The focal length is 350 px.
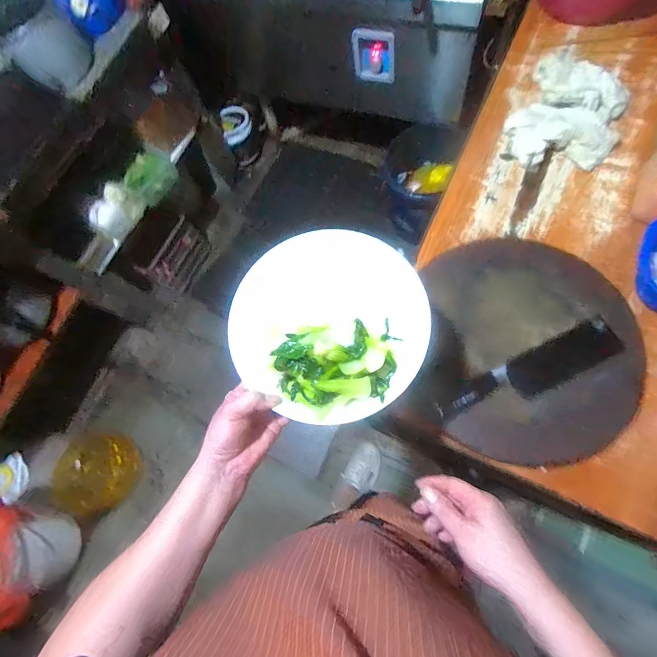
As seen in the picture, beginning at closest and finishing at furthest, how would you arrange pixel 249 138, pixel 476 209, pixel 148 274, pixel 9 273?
pixel 476 209
pixel 9 273
pixel 148 274
pixel 249 138

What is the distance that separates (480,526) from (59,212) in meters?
1.450

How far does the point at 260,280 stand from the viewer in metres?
0.470

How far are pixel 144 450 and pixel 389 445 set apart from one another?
1068 mm

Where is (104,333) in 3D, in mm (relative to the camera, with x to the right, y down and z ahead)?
(-993, 22, 1551)

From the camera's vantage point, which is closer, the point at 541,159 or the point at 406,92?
the point at 541,159

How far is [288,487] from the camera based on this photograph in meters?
1.318

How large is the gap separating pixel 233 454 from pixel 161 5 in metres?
1.463

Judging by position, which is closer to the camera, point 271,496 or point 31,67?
point 31,67

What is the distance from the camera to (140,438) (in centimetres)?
156.1

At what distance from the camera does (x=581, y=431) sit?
52.5cm

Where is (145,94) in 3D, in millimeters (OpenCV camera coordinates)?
(-657, -837, 1255)

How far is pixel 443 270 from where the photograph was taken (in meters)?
0.635

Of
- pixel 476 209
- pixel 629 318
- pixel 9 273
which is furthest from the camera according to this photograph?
pixel 9 273

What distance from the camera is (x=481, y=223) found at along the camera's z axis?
2.234 ft

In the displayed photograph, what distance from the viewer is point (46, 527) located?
1.292 m

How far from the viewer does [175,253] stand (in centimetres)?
163.4

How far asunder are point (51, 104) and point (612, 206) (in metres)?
1.435

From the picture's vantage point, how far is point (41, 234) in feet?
3.719

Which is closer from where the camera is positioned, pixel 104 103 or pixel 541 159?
pixel 541 159

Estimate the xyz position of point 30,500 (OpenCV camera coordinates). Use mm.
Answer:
(-1110, 641, 1304)

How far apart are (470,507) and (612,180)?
2.233 ft

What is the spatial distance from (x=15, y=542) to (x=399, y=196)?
191.9 centimetres
